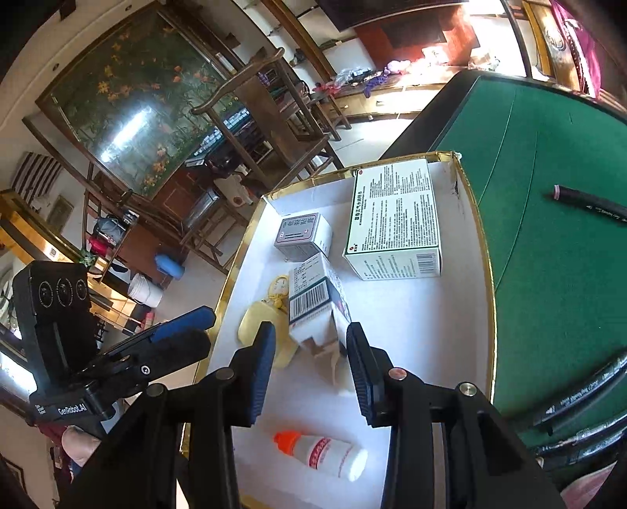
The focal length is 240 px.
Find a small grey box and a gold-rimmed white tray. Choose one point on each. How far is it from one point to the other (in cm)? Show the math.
Small grey box: at (305, 235), depth ≈ 22.1 cm
Gold-rimmed white tray: at (434, 325), depth ≈ 15.6 cm
Difference in the image plane ≈ 11.9 cm
Depth difference = 22.1 - 15.6 = 6.5 cm
Total distance = sqrt(difference in the image plane^2 + depth difference^2) = sqrt(11.9^2 + 6.5^2) = 13.6 cm
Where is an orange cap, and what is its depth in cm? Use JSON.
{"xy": [286, 441], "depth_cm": 14.2}
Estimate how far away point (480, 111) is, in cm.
24.6
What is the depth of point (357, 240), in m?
0.18
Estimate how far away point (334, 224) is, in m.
0.26
